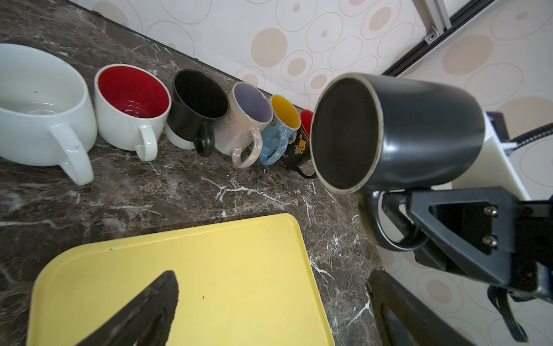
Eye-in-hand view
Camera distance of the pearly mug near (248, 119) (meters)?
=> Roughly 0.327 m.
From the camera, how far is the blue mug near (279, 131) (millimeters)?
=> Roughly 393 mm.
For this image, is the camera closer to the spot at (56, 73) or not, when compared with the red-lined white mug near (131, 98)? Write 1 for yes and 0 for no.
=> 1
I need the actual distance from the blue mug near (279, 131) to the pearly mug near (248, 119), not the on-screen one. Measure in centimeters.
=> Roughly 8.6 cm.
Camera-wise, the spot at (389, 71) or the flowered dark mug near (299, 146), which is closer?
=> The flowered dark mug near (299, 146).
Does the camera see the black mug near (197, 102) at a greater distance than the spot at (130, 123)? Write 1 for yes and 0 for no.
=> 1
